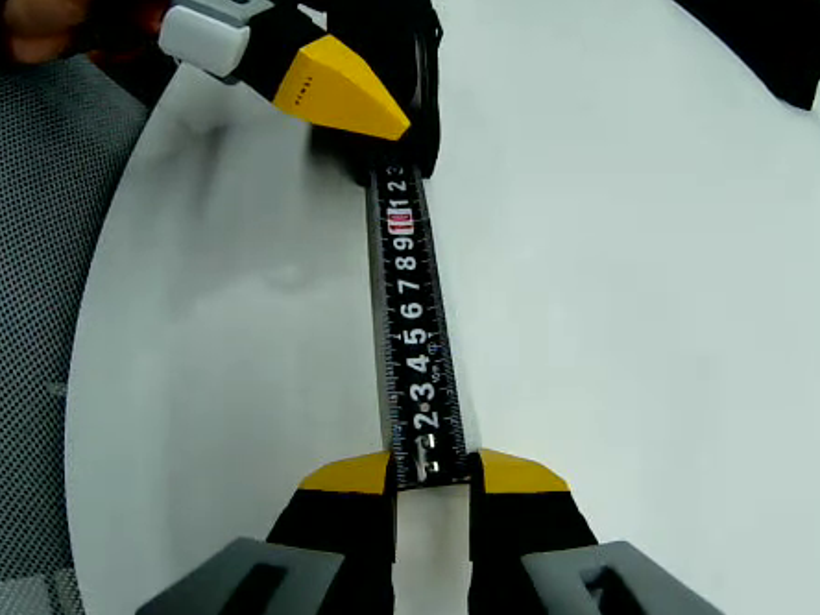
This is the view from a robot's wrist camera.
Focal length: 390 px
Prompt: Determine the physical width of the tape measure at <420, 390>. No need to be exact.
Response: 2 cm

